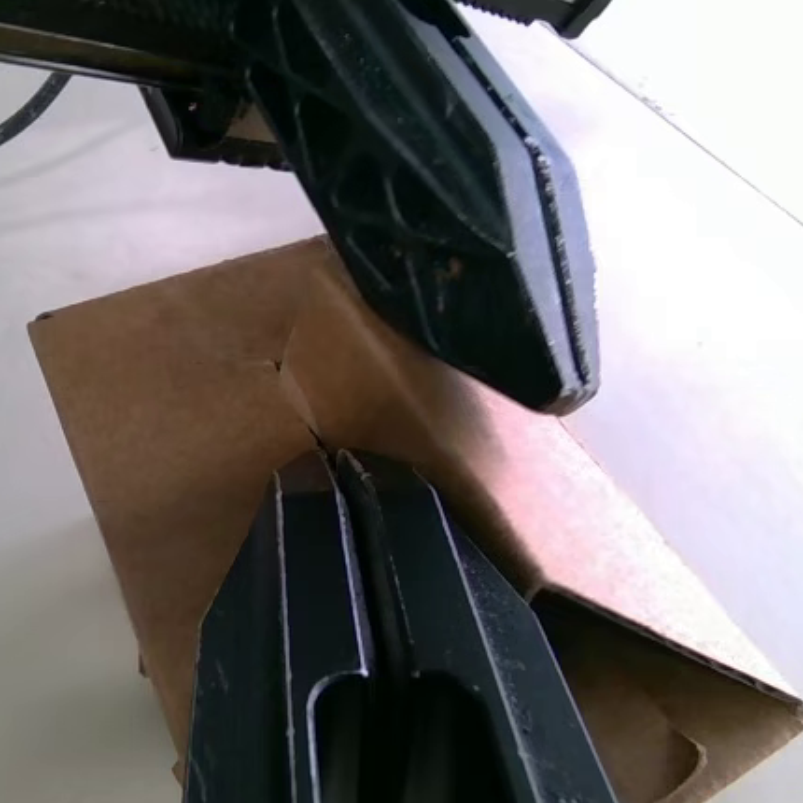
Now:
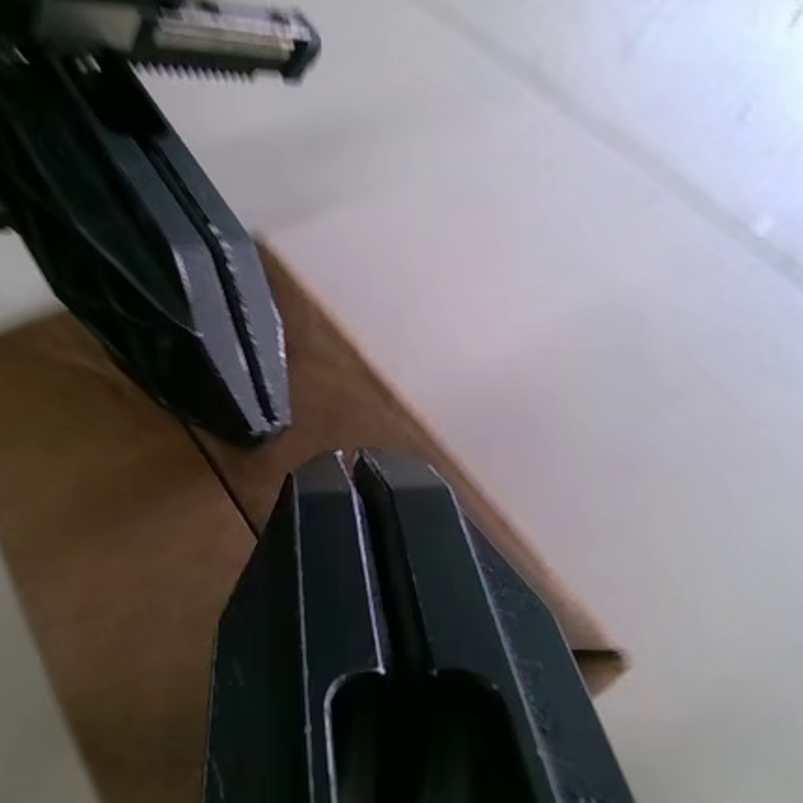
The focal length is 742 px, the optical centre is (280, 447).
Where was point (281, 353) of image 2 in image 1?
moved
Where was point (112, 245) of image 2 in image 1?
moved
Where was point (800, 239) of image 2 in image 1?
out of view
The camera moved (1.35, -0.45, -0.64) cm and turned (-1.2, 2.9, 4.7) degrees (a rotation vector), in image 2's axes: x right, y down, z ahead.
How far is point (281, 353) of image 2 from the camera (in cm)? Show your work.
In image 1: it moved, so can't triangulate
Estimated depth ≈ 12.1 cm
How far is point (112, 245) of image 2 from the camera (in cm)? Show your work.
In image 1: it moved, so can't triangulate
Estimated depth ≈ 11.3 cm
